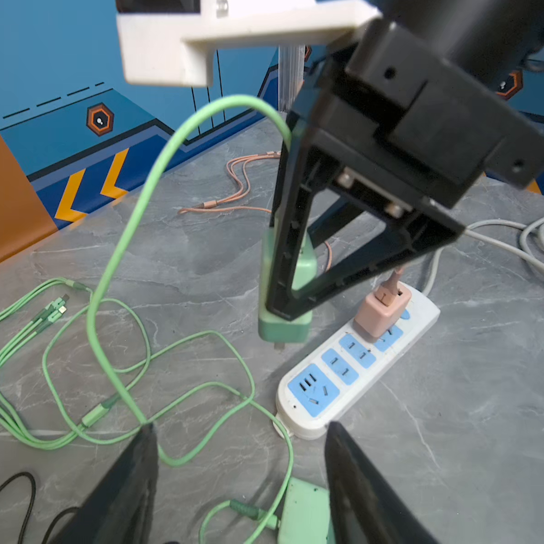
[request] Does the mint green plug at pixel (x=278, y=330) lie on the left-hand or right-hand side of the gripper? Answer in a sentence.
[reply] To line up with the mint green plug at pixel (x=278, y=330), the gripper must shift right.
[request] How far am I from the white power strip at pixel (x=324, y=385), measured at the fingertips? Round it. Answer in a sentence.
[reply] Distance from the claw tips to the white power strip at pixel (x=324, y=385) is estimated at 20 cm.
[request] What is the depth gap between the gripper fingertips and the mint green plug at pixel (x=278, y=330), along the approach direction only? Round it. Answer in a sentence.
[reply] Moving straight along its axis, the tool tip reaches the level of the mint green plug at pixel (x=278, y=330) after 6 cm.
